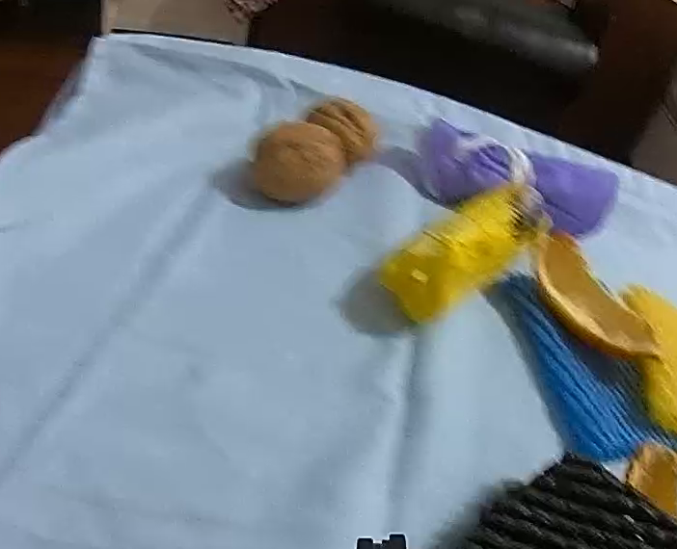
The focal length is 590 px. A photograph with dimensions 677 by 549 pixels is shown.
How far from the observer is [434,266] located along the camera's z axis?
202 mm

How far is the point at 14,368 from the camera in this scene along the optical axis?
0.17 m

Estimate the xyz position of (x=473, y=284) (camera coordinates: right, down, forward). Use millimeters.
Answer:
(49, 3, 216)

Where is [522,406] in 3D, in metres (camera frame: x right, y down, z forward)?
(0.065, 0.046, 0.200)

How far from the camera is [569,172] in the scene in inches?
10.79

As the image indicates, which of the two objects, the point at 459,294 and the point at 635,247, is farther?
the point at 635,247

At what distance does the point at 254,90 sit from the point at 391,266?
14.2 cm

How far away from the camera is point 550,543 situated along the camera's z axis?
0.14 metres

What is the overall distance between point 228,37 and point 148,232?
129.8cm

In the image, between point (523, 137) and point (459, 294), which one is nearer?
point (459, 294)

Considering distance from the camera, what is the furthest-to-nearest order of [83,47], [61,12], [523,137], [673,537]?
1. [61,12]
2. [83,47]
3. [523,137]
4. [673,537]

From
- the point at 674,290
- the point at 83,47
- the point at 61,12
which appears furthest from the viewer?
the point at 61,12

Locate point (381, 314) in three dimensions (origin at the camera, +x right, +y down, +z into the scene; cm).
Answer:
(1.6, 1.5, 21.7)

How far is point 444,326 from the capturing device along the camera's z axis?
0.22m

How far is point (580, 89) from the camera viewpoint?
1.25 m

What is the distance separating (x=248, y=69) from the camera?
302mm

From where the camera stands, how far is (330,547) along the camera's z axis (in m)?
0.15

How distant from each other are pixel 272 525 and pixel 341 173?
173 millimetres

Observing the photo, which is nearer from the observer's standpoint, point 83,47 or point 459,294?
point 459,294

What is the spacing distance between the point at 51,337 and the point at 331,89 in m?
0.20

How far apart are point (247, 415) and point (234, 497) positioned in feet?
0.09

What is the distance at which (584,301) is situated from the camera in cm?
22.7

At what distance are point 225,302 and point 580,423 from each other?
132 mm
